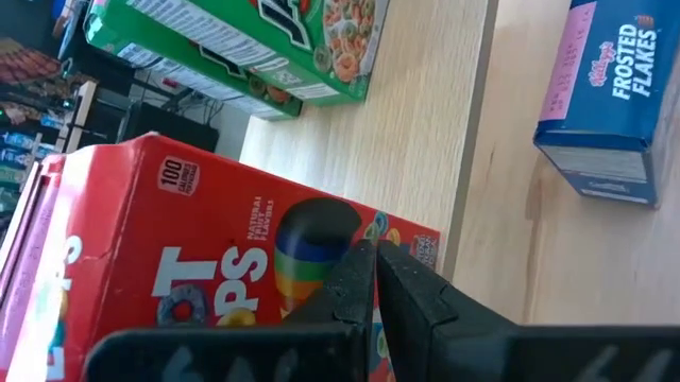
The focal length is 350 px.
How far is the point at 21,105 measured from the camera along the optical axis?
2.41 metres

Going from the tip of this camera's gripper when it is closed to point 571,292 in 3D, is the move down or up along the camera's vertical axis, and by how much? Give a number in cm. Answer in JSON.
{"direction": "down", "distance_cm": 4.8}

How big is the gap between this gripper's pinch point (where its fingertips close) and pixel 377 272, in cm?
1.7

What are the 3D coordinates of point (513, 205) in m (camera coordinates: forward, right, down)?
(0.270, 0.135, 0.009)

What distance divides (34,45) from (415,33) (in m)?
3.66

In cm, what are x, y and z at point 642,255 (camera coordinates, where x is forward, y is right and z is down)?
(21.1, 18.6, 3.8)

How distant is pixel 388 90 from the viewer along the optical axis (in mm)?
189

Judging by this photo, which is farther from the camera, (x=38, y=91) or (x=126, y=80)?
(x=126, y=80)

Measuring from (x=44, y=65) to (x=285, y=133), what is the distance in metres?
3.53

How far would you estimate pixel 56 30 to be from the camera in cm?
277.1

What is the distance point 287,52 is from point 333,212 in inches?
3.70

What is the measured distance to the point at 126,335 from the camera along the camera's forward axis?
3.5 centimetres

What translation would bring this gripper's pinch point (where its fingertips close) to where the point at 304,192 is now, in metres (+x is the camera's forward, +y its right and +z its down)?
(-0.010, -0.021, -0.020)

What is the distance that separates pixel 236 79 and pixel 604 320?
27.6cm

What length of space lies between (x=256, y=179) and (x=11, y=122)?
3.22 meters

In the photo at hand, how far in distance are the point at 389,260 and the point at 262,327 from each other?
0.06 meters

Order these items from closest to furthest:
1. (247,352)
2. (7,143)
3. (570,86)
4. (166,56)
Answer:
(247,352), (570,86), (166,56), (7,143)

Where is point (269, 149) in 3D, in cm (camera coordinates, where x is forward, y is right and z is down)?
(25.8, -5.5, -3.4)

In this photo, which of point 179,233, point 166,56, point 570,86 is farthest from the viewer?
point 166,56

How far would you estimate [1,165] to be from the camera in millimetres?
2250

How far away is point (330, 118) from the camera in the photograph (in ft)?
0.71

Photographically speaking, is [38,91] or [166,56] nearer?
[166,56]

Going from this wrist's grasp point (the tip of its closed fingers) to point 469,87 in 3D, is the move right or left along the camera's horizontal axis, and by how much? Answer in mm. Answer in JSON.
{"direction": "right", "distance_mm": 47}

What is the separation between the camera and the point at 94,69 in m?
2.93

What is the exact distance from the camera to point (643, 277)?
209mm

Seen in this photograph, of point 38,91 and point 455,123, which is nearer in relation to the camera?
point 455,123

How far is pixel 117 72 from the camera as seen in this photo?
120.48 inches
